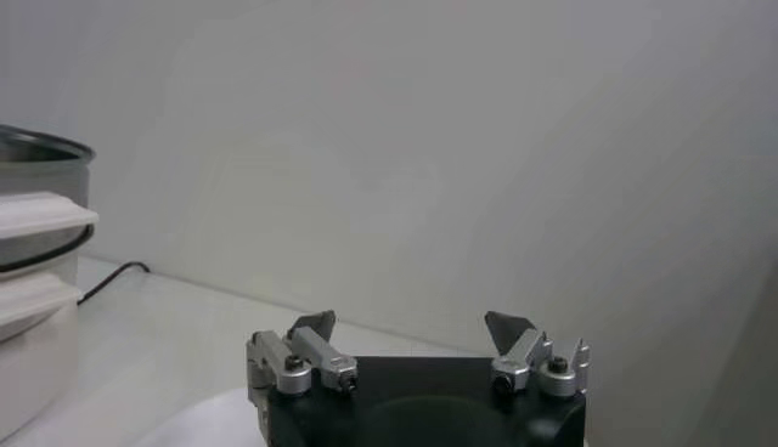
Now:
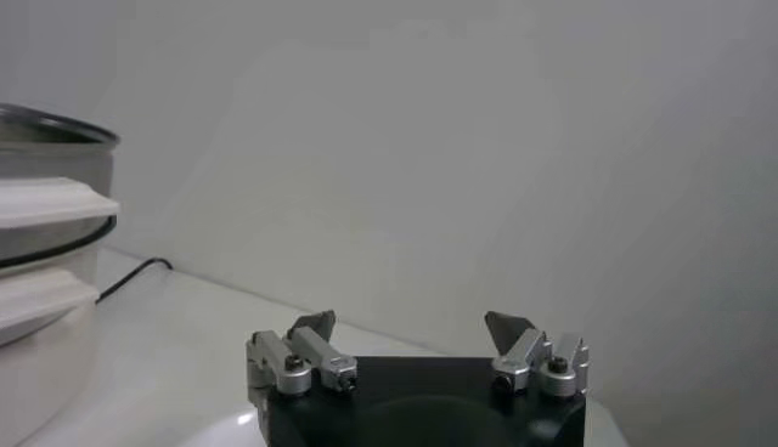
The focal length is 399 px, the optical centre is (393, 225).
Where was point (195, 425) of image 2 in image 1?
[176, 411]
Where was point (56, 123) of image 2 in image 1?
[33, 139]
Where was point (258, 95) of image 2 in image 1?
[227, 103]
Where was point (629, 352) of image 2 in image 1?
[576, 331]
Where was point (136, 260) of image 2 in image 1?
[113, 265]
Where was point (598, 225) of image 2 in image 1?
[545, 216]
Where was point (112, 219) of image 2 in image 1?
[89, 227]
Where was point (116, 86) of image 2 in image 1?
[86, 97]
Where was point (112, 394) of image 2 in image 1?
[97, 387]
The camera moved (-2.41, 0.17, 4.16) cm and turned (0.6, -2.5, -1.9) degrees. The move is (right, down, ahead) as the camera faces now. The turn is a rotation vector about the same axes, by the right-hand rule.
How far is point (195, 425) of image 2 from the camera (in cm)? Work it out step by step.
In image 1: (176, 411)
Lens distortion: small
Corrected for the turn = (176, 411) rotated by (-0.6, 2.5, 1.9) degrees = (191, 405)
Parallax in y = 405 - 425 = -20 px
Pixels from centre = 405 - 225 = 180 px
Depth = (focal length · move down - pixels from centre · move ahead) / parallax = (399 · 0.17 - 180 · 4.16) / (-20) = (67.83 - 748.8) / (-20) = -680.97 / (-20) = 34.0 cm
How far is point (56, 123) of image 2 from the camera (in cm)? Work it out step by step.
In image 1: (33, 139)
Lens distortion: small
Corrected for the turn = (33, 139) rotated by (-0.6, 2.5, 1.9) degrees = (67, 135)
Parallax in y = 135 - 123 = 12 px
Pixels from centre = 135 - 225 = -90 px
Depth = (focal length · move down - pixels from centre · move ahead) / parallax = (399 · 0.17 - (-90) · 4.16) / 12 = (67.83 - (-374.4)) / 12 = 442.23 / 12 = 36.9 cm
